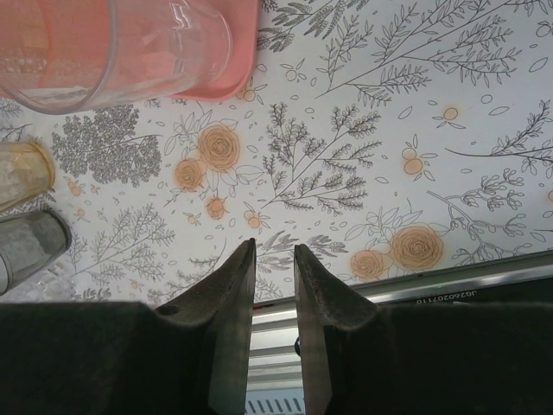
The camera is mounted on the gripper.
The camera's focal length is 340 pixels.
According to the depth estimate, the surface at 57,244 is 36.2 centimetres from the camera.
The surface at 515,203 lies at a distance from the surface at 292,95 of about 17.8 centimetres.
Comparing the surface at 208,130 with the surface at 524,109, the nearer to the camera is the surface at 524,109.
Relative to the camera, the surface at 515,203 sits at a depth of 23.6 centimetres.
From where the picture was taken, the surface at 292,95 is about 25.9 centimetres away.
